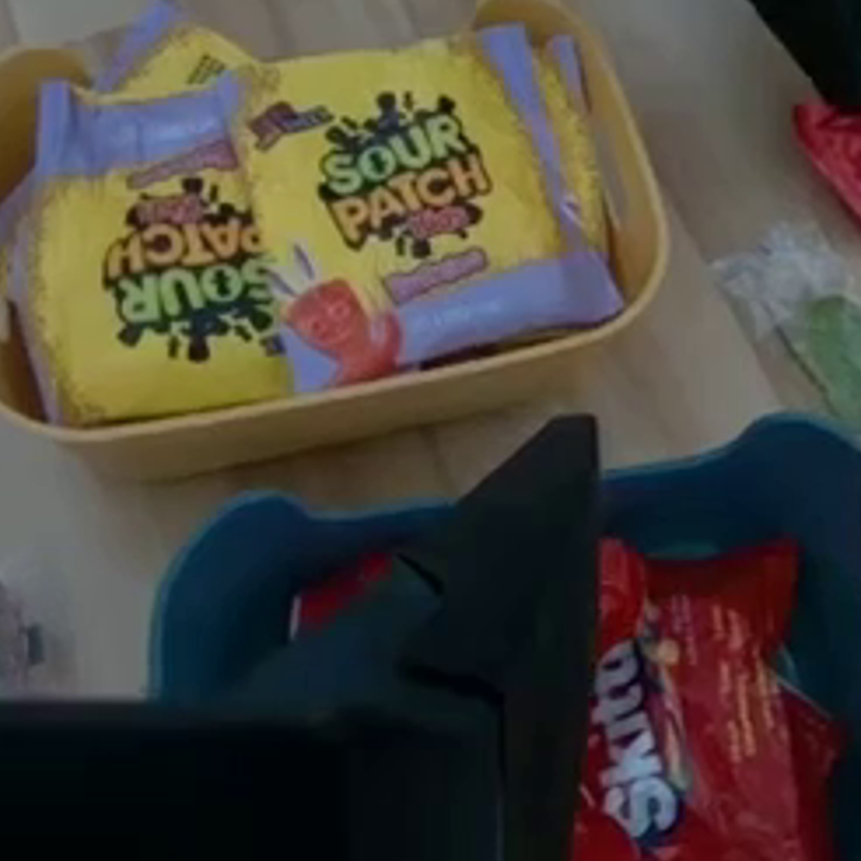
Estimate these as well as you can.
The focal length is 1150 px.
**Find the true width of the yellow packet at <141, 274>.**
Around 52 mm across.

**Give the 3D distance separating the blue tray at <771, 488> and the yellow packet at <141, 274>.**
148 mm

